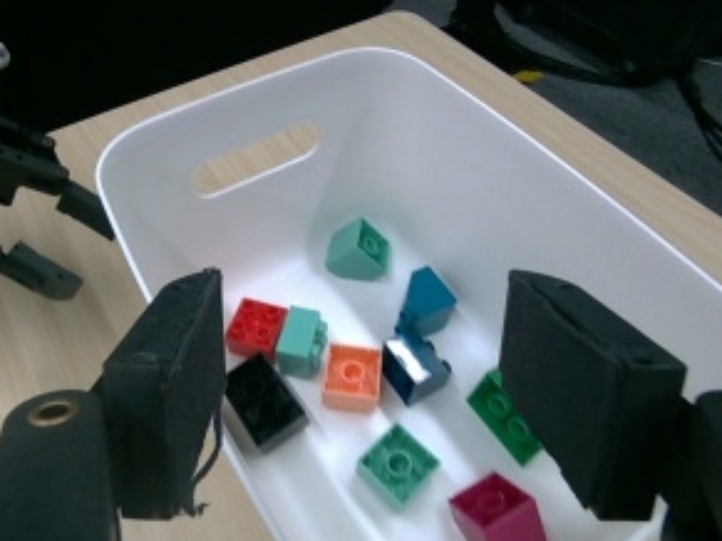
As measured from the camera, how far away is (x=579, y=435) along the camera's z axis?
0.267ft

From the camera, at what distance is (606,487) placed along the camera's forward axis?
7.7 centimetres

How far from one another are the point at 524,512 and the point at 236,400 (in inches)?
6.21

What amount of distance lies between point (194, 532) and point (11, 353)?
17.3 cm

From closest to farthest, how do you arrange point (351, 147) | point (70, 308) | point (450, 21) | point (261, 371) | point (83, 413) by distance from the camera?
point (83, 413), point (261, 371), point (351, 147), point (70, 308), point (450, 21)

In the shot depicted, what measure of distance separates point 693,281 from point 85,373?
0.328 metres

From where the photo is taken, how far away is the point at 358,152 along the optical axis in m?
0.332

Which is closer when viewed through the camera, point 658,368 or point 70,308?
point 658,368

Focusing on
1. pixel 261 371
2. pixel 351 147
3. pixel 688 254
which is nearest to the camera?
pixel 261 371

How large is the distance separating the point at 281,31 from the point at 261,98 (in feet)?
3.194

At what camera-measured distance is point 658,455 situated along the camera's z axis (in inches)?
3.00

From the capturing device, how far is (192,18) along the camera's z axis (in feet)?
3.168

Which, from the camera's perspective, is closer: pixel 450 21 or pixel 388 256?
pixel 388 256

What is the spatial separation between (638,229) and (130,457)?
0.219 m

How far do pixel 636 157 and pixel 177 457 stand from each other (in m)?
1.623

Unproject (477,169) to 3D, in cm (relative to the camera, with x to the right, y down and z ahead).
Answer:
(6.1, -5.3, 29.1)

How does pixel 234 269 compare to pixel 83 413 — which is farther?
pixel 234 269

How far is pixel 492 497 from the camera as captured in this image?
0.278 metres

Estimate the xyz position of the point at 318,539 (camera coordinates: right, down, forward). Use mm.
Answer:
(-22, 140, 278)

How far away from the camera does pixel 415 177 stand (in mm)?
331

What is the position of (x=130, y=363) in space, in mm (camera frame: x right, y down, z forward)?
(-29, 12, 66)

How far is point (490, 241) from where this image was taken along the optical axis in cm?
30.7

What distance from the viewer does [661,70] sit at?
5.307ft
